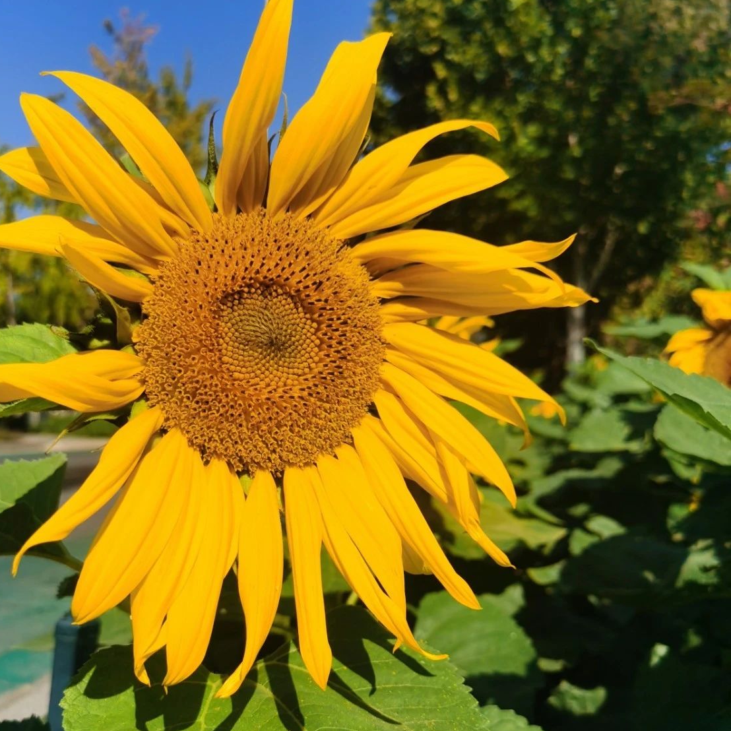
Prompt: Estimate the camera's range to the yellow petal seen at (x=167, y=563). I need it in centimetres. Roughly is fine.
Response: 43 centimetres.

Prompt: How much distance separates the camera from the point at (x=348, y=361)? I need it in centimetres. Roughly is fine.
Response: 49 centimetres.

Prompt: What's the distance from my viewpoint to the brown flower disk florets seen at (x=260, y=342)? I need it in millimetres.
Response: 490 millimetres.

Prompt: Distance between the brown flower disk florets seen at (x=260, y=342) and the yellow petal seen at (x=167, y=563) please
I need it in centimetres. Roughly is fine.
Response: 10 centimetres.

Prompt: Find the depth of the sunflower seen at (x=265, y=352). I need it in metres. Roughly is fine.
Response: 0.49 metres.

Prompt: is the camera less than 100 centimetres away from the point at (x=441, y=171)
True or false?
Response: True.

